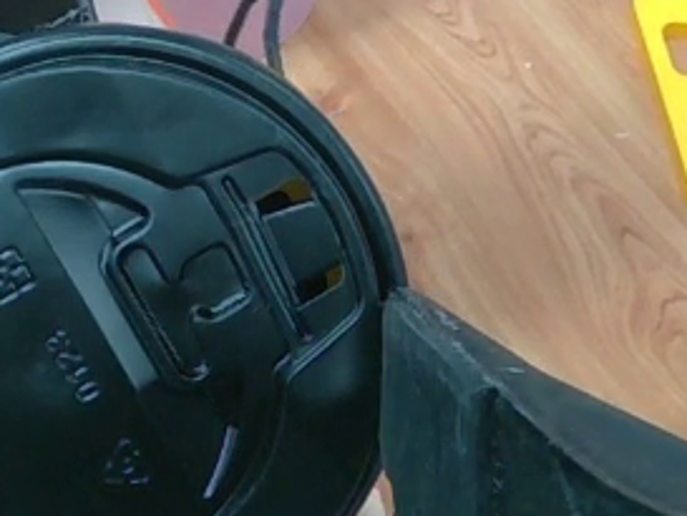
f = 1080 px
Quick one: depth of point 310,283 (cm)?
About 14.4 cm.
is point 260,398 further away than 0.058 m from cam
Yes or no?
yes
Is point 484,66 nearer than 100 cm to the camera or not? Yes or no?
yes
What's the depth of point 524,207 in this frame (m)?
Approximately 0.598 m.
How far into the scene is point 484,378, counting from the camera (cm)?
Close to 10.9 cm.
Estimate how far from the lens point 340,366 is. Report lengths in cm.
Estimated at 14.5 cm.
